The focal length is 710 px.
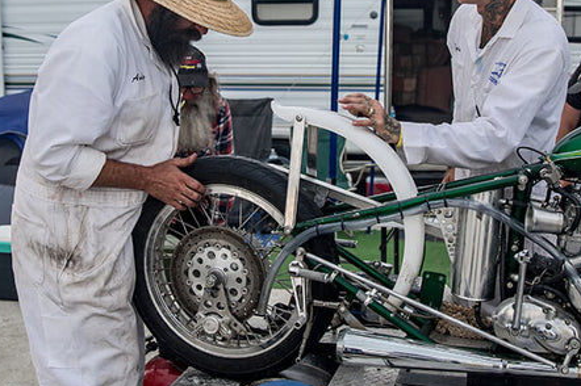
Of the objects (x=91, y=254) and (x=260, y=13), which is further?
(x=260, y=13)

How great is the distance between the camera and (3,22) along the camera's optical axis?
7.93 m

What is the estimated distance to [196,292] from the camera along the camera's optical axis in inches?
102

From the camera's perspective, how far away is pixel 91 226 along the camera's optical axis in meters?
2.43

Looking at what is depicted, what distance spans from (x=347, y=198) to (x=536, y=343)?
77 centimetres

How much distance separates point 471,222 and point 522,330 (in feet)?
1.19

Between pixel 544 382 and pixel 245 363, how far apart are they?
1.01 meters

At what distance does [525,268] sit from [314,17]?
5.44m

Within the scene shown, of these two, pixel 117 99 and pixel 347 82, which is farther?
pixel 347 82

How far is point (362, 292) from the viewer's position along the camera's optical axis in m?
2.39

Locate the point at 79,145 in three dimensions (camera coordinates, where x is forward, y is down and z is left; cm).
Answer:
(229, -16, 68)

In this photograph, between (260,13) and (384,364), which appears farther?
(260,13)

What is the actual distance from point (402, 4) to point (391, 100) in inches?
64.4

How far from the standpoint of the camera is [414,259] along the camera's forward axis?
7.79 ft

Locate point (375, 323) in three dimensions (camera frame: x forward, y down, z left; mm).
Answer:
(2600, 470, -308)

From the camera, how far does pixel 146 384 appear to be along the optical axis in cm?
295

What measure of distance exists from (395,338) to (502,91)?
89cm

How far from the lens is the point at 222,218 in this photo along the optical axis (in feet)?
8.49

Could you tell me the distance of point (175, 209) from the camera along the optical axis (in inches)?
97.8

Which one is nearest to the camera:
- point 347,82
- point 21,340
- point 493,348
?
point 493,348

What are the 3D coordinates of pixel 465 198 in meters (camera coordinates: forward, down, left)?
(2.25, 0.02, -0.56)

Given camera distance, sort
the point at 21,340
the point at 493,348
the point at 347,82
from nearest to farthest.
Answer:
the point at 493,348 → the point at 21,340 → the point at 347,82

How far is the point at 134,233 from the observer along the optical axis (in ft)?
8.44
